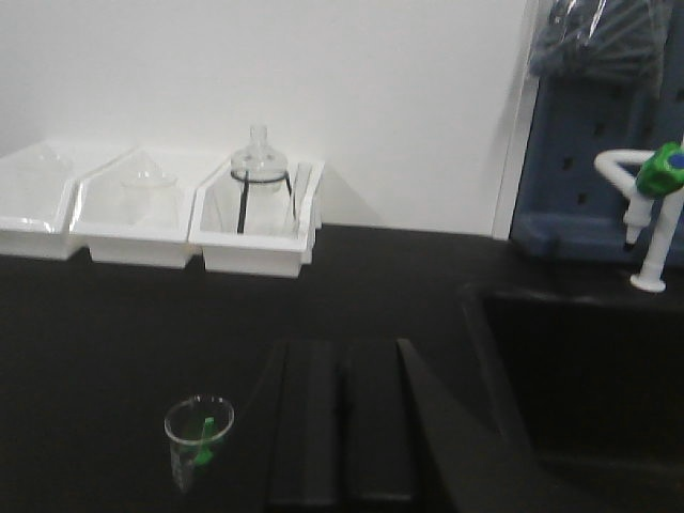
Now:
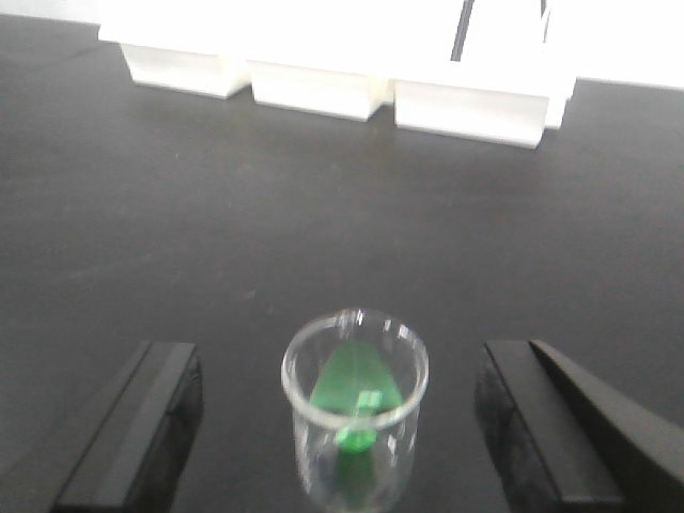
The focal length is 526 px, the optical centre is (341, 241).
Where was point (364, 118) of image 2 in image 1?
[182, 267]
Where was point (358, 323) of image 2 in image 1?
[198, 401]
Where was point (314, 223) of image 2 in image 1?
[158, 350]
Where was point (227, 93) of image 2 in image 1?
[67, 256]
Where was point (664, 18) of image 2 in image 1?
[366, 186]
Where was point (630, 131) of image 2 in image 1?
[352, 260]
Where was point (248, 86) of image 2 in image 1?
[86, 250]
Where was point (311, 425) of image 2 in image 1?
[181, 453]
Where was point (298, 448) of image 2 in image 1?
[174, 470]
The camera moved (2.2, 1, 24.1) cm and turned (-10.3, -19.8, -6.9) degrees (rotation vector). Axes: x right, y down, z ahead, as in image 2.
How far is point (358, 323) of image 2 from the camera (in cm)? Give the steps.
Same point in image 1: (198, 401)
Lens distortion: small
Corrected for the turn = (198, 401) rotated by (10.3, 19.8, 6.9) degrees = (374, 291)
Disparity in y = 291 - 323 = -32 px
Pixels from centre = 291 - 241 = 50 px
Depth = (focal length * move down - pixels from centre * move ahead) / disparity = (526 * 1 - 50 * 24.1) / (-32) = (526 - 1205) / (-32) = -679 / (-32) = 21.2 cm
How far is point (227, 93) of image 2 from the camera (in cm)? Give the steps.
Same point in image 1: (67, 256)
Lens distortion: small
Corrected for the turn = (67, 256) rotated by (10.3, 19.8, 6.9) degrees = (273, 144)
Disparity in y = 144 - 93 = 51 px
Pixels from centre = 144 - 241 = -97 px
Depth = (focal length * move down - pixels from centre * move ahead) / disparity = (526 * 1 - (-97) * 24.1) / 51 = (526 - (-2337.7)) / 51 = 2863.7 / 51 = 56.2 cm
